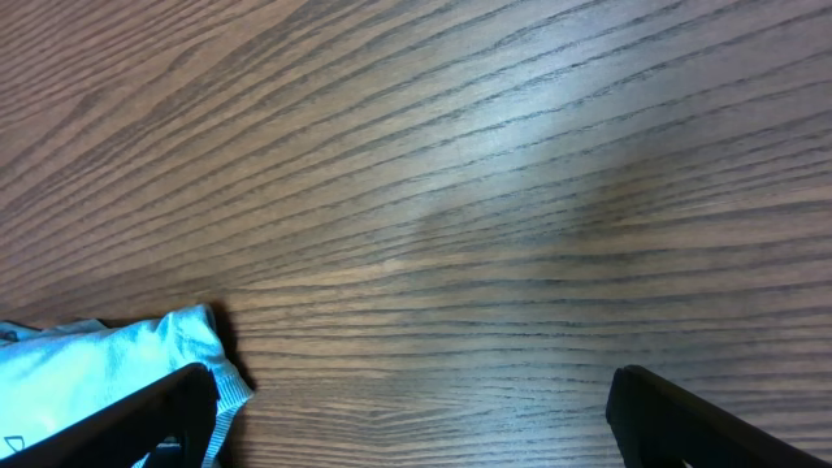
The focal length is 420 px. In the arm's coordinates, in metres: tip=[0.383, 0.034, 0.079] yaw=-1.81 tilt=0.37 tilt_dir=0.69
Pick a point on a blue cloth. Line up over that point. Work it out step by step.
Blue cloth: pixel (76, 364)
Going straight down, the gripper lands at: (476, 274)
Offset right in the image ≈ -0.198 m
Offset up in the image ≈ -0.059 m
Image right, in the arm's axes = (cos(yaw), sin(yaw)) = (cos(-1.81), sin(-1.81)) = (-0.237, -0.972)
Image up, in the arm's axes = (-sin(yaw), cos(yaw)) = (0.972, -0.237)
Move = offset right * image right + offset up * image up = -0.198 * (-0.237, -0.972) + (-0.059) * (0.972, -0.237) = (-0.010, 0.206) m
Goal = tip + move = (0.383, 0.034) + (-0.010, 0.206) = (0.373, 0.240) m
Distance to move = sqrt((-0.010)^2 + 0.206^2) = 0.206 m
Lined up already (within 0.02 m)? 0.206 >= 0.02, so no
